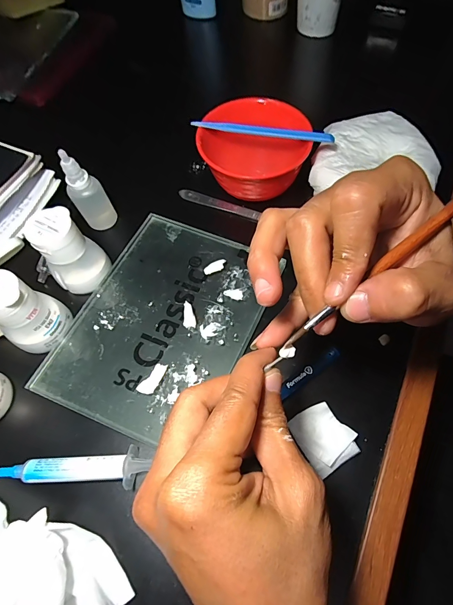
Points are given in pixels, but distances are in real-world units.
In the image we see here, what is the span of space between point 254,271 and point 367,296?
54 millimetres

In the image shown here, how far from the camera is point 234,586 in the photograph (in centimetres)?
10.1

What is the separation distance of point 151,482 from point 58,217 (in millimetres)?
235

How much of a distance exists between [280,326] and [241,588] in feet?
0.394

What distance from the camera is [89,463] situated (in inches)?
9.07

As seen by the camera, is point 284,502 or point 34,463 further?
point 34,463

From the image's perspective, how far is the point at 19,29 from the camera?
54.0 centimetres

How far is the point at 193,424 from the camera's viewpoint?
15.0cm

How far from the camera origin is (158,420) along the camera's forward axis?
248 millimetres

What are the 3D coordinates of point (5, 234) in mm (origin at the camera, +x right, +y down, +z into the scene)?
(-213, -59, 357)

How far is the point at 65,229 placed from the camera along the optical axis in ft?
0.944

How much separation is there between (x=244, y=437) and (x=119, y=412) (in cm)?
15.9

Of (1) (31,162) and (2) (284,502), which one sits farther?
(1) (31,162)

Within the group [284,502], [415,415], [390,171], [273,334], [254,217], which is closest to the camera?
[284,502]

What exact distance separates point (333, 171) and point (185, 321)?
0.681 ft

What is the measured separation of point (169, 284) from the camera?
316mm

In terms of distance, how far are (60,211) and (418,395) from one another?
1.077ft

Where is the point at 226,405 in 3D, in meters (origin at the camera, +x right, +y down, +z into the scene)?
(0.001, 0.047, 0.139)

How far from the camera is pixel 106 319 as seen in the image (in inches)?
11.71

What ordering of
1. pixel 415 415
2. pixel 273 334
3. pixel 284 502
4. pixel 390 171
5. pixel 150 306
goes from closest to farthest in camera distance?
pixel 284 502
pixel 390 171
pixel 273 334
pixel 415 415
pixel 150 306

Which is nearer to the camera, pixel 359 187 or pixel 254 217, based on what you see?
pixel 359 187

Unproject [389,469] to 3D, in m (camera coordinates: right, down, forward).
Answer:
(0.123, 0.126, 0.212)

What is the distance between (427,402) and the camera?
232 millimetres
